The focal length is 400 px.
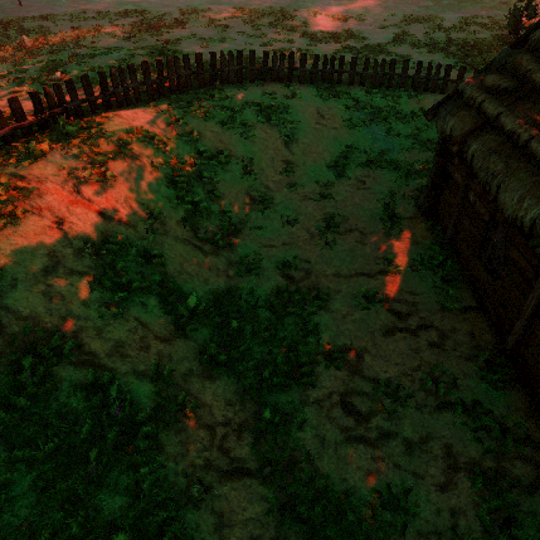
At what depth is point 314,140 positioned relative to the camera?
54.1ft

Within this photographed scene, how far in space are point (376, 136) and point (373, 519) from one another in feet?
50.1

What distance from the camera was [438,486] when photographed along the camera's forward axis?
22.6ft

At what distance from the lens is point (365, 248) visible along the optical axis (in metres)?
11.9

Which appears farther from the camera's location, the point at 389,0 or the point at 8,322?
the point at 389,0

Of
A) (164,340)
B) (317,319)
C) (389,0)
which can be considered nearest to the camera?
(164,340)

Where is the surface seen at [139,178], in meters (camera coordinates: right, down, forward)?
(-3.68, -2.63, 11.78)

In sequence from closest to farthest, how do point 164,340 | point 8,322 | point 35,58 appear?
1. point 8,322
2. point 164,340
3. point 35,58

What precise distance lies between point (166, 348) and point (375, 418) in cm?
451

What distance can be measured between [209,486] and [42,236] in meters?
6.11

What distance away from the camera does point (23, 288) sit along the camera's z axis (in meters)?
7.88

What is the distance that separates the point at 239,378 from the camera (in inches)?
345

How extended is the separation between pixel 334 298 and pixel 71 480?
6.70 m

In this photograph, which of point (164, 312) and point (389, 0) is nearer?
point (164, 312)

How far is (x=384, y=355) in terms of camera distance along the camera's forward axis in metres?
9.00

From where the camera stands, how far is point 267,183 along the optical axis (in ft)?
48.4

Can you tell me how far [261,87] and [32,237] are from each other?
41.0 ft

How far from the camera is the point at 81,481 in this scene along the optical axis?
6.04 meters

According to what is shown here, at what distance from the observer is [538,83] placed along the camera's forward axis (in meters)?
8.60

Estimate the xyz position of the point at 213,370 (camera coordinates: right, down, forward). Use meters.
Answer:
(-1.18, 2.16, 8.78)

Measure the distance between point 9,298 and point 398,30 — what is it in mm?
30976

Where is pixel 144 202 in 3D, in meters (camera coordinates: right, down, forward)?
(-3.41, -1.87, 11.35)
